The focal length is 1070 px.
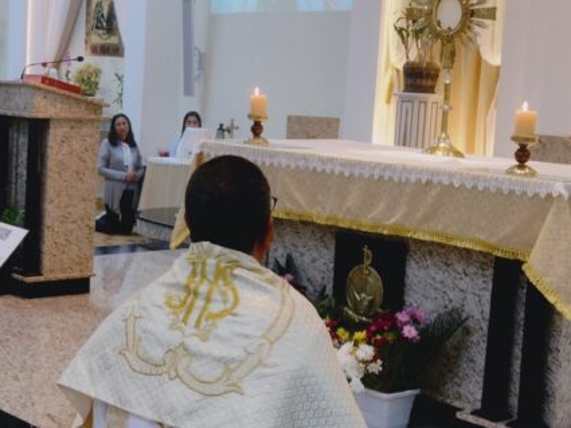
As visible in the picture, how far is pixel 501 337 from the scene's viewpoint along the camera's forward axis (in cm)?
448

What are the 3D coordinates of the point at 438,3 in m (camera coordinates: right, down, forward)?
(0.84, -1.16, 5.89)

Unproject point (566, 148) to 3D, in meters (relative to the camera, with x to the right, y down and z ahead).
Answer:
(2.02, -0.47, 7.76)

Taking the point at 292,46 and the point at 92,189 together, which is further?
the point at 292,46

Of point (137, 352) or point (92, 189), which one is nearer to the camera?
point (137, 352)

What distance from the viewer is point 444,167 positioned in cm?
466

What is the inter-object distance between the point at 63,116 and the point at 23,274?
3.53 feet

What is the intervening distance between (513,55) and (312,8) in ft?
11.5

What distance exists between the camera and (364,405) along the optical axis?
468 cm

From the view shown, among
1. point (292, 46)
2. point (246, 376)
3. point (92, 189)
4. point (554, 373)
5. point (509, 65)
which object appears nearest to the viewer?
point (246, 376)

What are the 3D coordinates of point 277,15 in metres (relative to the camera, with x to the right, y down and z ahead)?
(-0.09, -2.31, 12.44)

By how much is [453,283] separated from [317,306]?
25.9 inches

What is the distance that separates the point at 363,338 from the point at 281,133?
7.90m

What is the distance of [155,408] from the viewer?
2110 millimetres

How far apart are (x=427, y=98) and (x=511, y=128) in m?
1.37

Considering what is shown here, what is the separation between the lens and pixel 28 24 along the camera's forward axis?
15.5m

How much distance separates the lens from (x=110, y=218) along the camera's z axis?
10699mm

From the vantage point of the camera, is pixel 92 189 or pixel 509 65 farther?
pixel 509 65

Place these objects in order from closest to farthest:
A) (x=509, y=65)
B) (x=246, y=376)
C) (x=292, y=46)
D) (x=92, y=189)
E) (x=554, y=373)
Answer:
(x=246, y=376)
(x=554, y=373)
(x=92, y=189)
(x=509, y=65)
(x=292, y=46)

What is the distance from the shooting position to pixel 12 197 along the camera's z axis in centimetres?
714

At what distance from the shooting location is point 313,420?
2076 millimetres

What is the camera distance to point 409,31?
19.8 feet

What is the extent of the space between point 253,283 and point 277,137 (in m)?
10.3
